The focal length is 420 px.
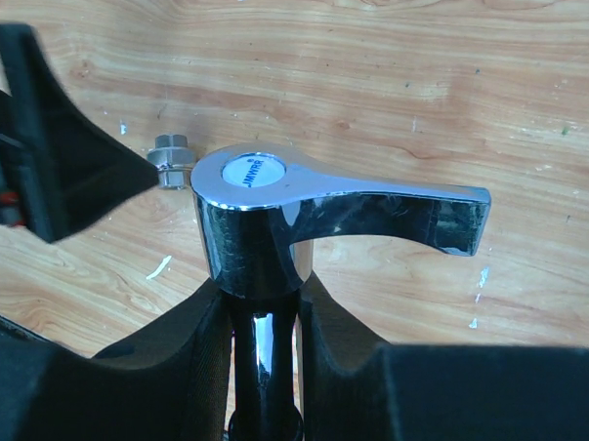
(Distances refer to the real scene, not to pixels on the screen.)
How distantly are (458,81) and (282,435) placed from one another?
0.844ft

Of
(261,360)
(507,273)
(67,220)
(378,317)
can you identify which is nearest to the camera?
(261,360)

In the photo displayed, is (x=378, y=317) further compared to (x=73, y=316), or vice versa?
(x=73, y=316)

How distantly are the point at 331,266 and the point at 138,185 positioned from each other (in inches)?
5.84

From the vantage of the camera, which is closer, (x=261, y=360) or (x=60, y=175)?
(x=261, y=360)

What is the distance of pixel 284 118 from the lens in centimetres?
33.2

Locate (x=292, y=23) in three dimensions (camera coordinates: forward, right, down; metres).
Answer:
(0.332, -0.002, -0.156)

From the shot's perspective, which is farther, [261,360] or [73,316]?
[73,316]

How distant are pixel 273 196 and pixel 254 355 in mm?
46

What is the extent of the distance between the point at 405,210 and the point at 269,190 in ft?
0.109

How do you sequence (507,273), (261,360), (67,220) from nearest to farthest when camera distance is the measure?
(261,360) < (67,220) < (507,273)

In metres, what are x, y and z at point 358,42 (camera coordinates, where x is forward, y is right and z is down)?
(0.312, 0.048, -0.133)

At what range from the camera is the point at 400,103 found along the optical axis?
30.1 centimetres

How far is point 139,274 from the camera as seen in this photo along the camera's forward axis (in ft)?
1.243

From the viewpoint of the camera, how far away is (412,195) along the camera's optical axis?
0.328 feet

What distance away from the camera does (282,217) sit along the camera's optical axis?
9.6cm

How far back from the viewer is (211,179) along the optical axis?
100mm

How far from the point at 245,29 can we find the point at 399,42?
0.421 ft

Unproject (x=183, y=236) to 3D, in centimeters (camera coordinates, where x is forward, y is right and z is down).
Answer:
(36.3, -9.7, 1.4)

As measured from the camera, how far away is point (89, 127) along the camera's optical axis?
21.3 centimetres

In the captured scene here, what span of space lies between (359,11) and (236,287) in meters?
0.276

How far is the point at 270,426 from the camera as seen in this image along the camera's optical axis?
0.115 meters

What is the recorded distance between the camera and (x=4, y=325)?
44.3 centimetres
